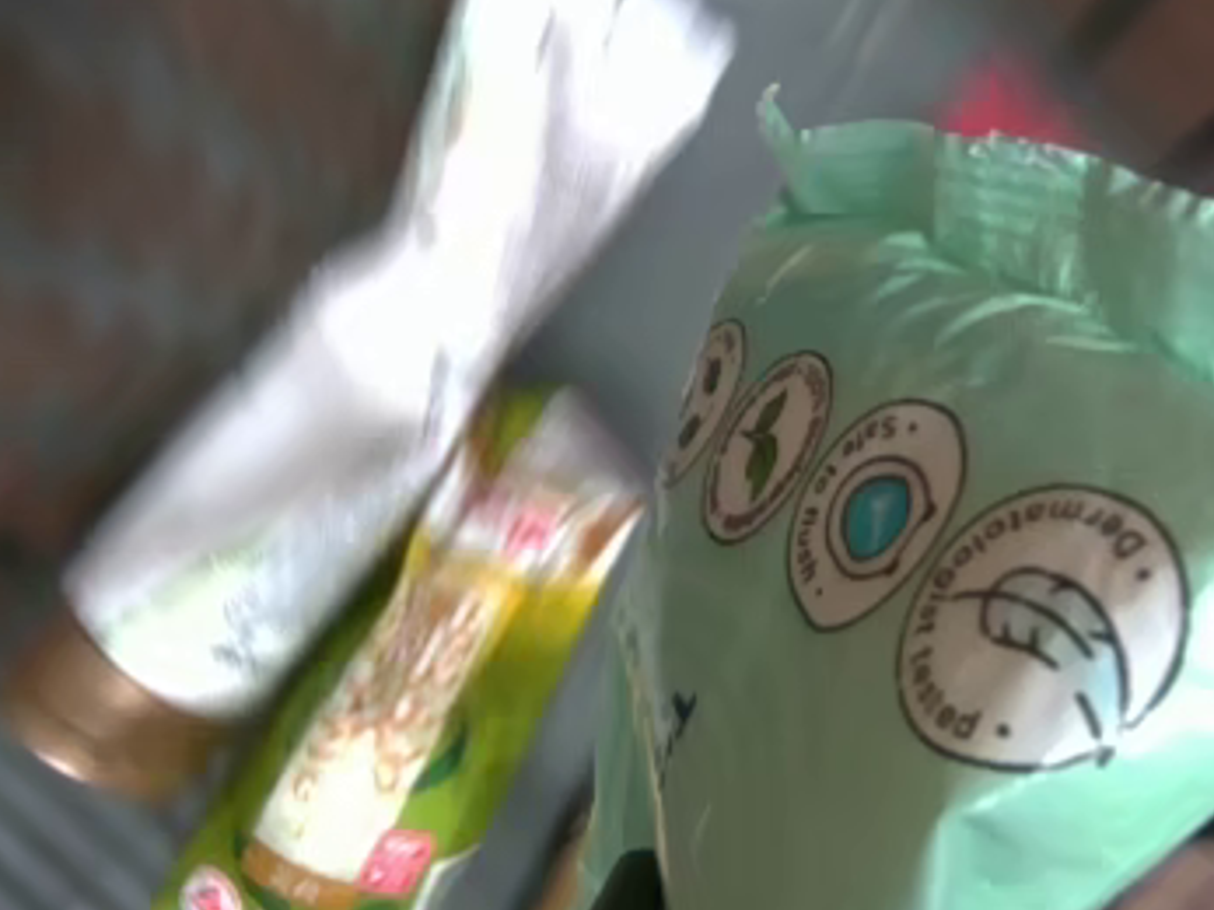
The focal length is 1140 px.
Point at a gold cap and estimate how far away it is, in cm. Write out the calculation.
Location: (92, 722)
Edge pixels: (19, 659), (189, 775)
Size in pixels = √((189 − 19)² + (775 − 659)²) = 206 px
Actual size ≈ 4.2 cm
Depth = focal length × actual size ÷ size in pixels = 1140 × 4.2 ÷ 206 = 23.2 cm
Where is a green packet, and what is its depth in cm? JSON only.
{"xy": [302, 894], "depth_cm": 23.8}
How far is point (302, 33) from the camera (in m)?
0.201
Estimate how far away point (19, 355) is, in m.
0.201
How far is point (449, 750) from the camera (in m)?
0.244
